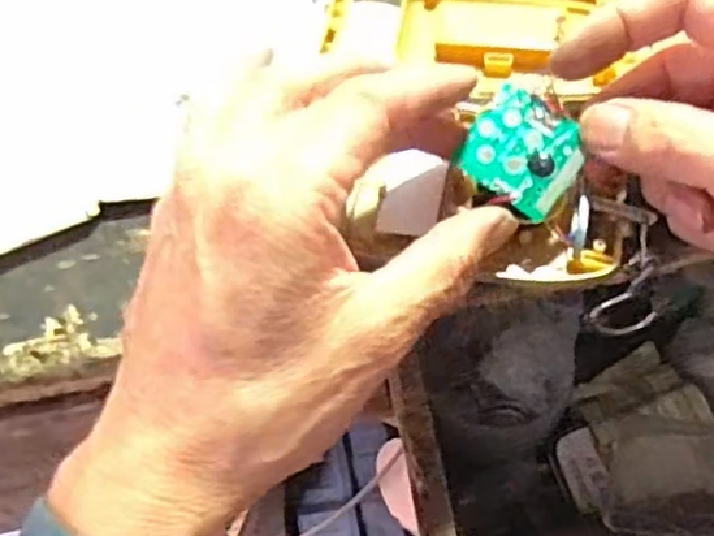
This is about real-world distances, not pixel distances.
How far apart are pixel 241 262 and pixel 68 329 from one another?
0.101m

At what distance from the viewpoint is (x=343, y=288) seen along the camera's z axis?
0.234 m

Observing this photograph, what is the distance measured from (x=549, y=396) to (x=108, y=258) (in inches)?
8.57

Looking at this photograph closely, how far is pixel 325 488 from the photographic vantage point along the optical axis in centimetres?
77.6

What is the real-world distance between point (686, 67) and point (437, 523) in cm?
19.9

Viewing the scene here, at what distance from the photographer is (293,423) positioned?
22.9 cm

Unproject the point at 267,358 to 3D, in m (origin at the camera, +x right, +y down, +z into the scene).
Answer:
(-0.023, 0.024, 0.224)

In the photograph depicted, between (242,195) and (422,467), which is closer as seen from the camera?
(242,195)

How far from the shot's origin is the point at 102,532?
0.226 metres

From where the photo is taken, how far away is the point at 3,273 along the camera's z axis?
302mm

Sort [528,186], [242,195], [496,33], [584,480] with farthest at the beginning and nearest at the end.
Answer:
1. [584,480]
2. [496,33]
3. [528,186]
4. [242,195]

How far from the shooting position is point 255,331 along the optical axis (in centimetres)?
22.0

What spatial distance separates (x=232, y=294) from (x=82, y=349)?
9.3 cm

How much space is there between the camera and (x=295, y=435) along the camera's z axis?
23.0cm

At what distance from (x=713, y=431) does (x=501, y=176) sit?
0.227m

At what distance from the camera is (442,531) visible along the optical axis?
33.4 cm

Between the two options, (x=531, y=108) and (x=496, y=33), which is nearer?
(x=531, y=108)

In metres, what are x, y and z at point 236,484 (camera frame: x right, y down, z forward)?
(-0.032, 0.058, 0.226)

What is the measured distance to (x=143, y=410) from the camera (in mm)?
233

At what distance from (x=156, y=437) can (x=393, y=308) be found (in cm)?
7.2

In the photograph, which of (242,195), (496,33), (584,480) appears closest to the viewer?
(242,195)

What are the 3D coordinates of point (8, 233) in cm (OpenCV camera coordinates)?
(-12.0, -1.2, 30.5)
